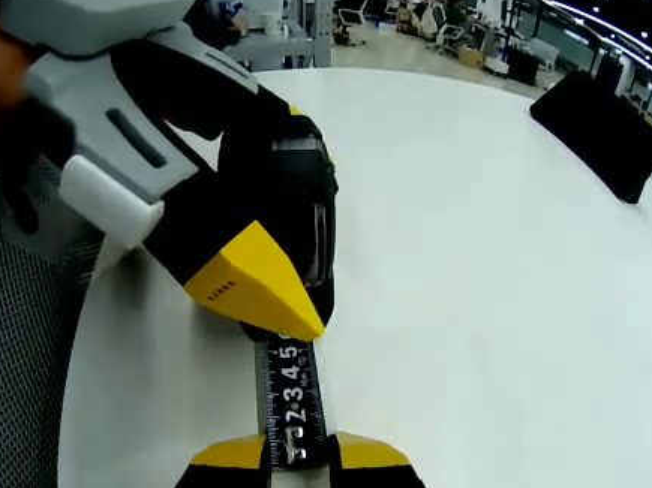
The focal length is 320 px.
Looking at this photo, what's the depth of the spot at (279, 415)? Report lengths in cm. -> 11.1 centimetres.
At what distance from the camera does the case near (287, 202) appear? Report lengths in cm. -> 11.0 centimetres.
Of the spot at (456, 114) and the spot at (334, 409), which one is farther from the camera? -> The spot at (456, 114).
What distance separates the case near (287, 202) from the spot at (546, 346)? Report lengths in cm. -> 16.9 centimetres.
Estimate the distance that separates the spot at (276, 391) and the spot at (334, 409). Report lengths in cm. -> 2.8 centimetres.
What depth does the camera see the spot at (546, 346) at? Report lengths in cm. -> 15.1 centimetres.
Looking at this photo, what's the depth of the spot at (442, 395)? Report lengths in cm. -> 13.2 centimetres.
